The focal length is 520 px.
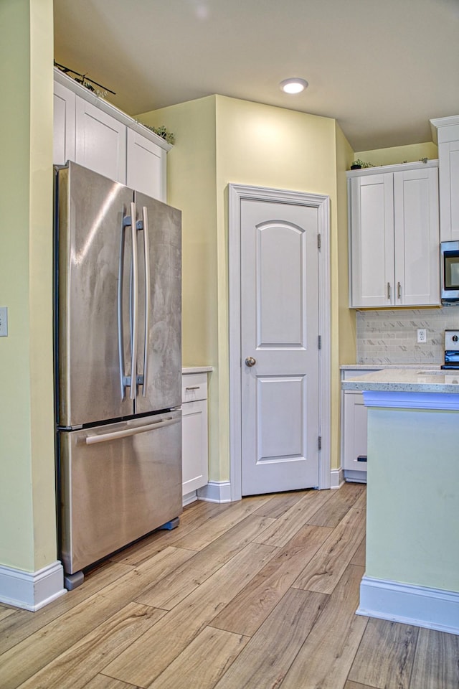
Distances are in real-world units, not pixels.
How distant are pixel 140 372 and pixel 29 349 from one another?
0.62 meters

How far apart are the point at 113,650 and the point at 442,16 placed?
3129 millimetres

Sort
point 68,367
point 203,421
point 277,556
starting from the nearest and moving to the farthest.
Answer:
point 68,367, point 277,556, point 203,421

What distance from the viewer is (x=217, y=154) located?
339cm

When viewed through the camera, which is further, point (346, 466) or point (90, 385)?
point (346, 466)

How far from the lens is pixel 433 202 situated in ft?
12.7

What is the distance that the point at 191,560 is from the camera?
2.46 meters

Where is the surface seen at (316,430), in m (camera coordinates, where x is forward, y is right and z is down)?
(3.65, 0.61, 0.61)

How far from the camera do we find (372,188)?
4.03 meters

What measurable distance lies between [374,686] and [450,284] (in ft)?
9.43

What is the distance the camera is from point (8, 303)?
2076 mm

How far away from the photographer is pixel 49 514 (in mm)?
2084

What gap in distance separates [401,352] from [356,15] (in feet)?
8.24

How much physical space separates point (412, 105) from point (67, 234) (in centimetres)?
266

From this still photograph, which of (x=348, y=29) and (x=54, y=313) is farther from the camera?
(x=348, y=29)

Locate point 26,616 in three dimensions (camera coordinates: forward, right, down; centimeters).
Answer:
(195, -76, 102)

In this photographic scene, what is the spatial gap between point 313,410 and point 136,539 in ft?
5.22

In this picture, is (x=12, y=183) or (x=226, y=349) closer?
(x=12, y=183)

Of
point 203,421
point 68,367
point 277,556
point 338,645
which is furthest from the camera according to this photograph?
point 203,421

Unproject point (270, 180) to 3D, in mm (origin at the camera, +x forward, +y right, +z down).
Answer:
(3559, 278, -1124)

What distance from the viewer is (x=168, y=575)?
7.56 ft

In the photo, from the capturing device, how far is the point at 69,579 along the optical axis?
2162mm

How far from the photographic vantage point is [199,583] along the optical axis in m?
2.23
